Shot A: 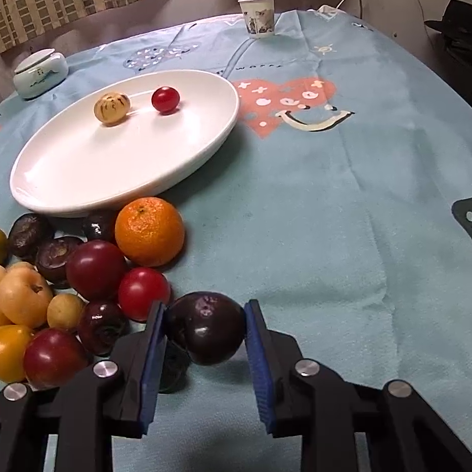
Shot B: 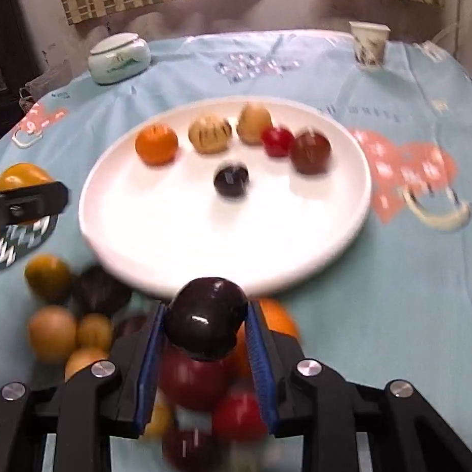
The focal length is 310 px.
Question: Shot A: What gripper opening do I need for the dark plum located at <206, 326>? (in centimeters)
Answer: approximately 3.0 centimeters

